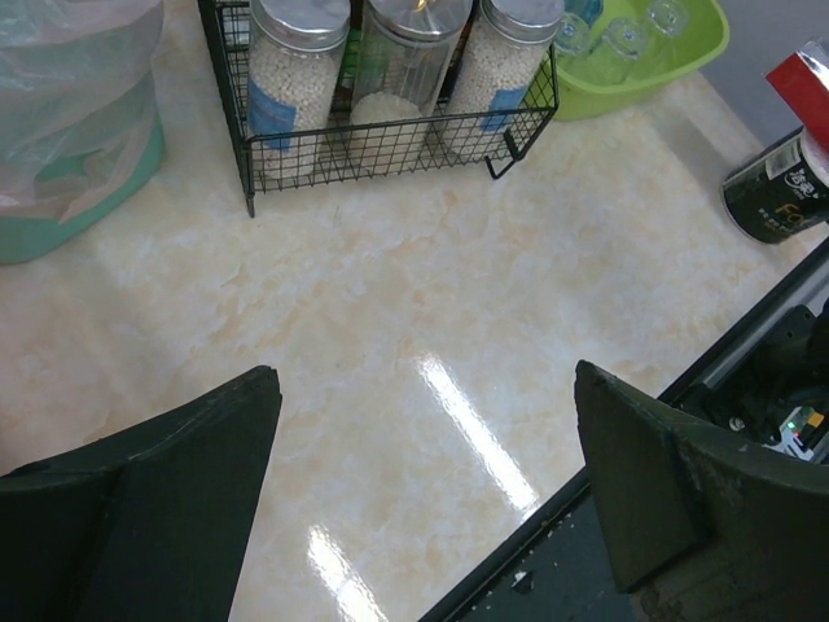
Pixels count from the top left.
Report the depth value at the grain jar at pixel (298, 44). Around 29.3 centimetres.
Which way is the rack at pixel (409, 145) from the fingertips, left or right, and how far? About 1.3 centimetres left.
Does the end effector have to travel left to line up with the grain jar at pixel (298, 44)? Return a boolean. true
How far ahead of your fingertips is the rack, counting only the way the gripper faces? Something like 28.6 centimetres.
